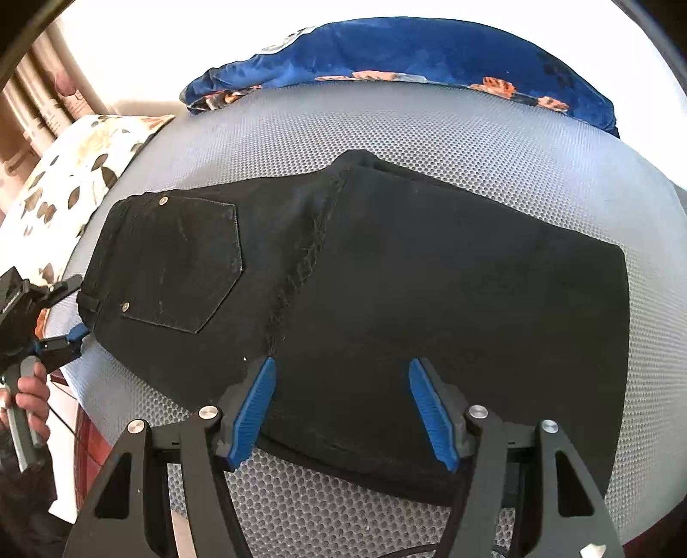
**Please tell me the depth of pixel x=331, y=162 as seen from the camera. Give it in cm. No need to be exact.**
24 cm.

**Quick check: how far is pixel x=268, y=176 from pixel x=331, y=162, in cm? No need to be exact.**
7 cm.

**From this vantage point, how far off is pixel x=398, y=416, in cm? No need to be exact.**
14 cm.

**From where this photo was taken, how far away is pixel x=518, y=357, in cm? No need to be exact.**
14 cm.

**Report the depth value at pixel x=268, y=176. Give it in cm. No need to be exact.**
25 cm.

